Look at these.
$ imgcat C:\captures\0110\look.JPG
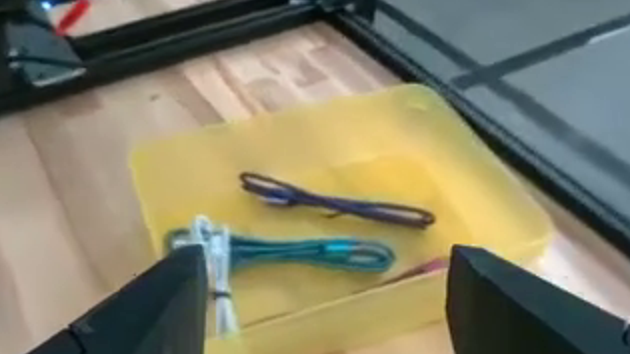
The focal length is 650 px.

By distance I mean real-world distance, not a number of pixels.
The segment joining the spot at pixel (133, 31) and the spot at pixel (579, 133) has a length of 1673 mm.
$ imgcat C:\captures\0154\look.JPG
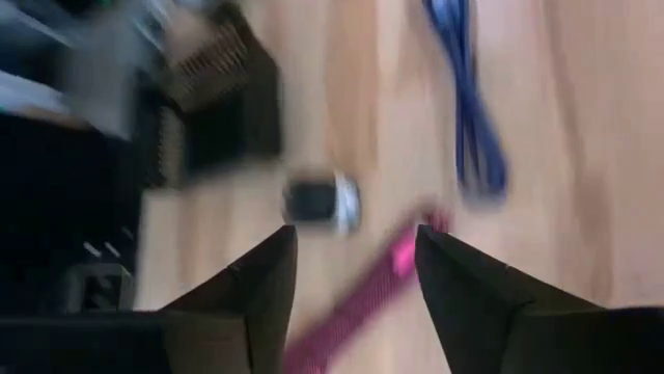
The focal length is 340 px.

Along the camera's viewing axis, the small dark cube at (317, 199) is 186 mm out.
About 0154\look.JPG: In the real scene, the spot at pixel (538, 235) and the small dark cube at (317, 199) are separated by 110 mm, point to point.
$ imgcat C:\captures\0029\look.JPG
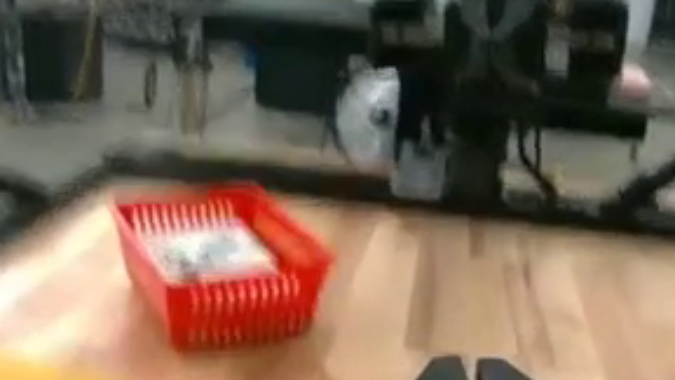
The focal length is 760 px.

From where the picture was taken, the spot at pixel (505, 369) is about 97 mm away.
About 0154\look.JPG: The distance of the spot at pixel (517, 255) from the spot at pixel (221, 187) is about 230 mm.
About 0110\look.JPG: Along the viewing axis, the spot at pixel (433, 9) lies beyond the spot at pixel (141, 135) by 1971 mm.
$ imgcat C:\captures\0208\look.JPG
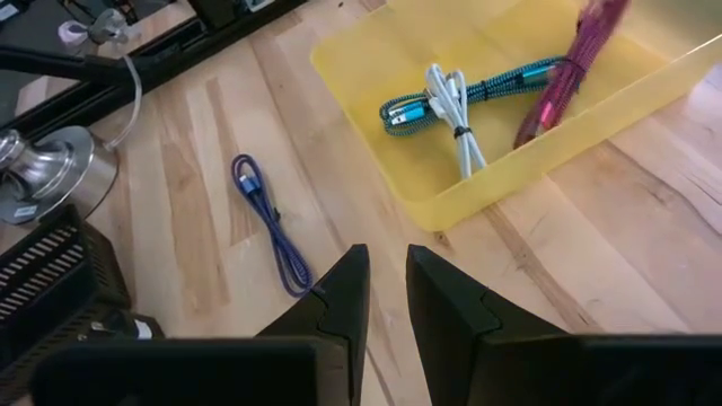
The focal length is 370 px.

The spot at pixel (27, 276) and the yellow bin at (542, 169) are 457 mm apart.
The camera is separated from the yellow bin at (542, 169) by 261 mm.
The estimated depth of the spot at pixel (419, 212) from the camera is 234 mm.
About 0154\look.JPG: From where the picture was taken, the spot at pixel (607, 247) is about 144 mm away.
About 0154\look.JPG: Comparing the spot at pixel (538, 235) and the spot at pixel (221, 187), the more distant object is the spot at pixel (221, 187).
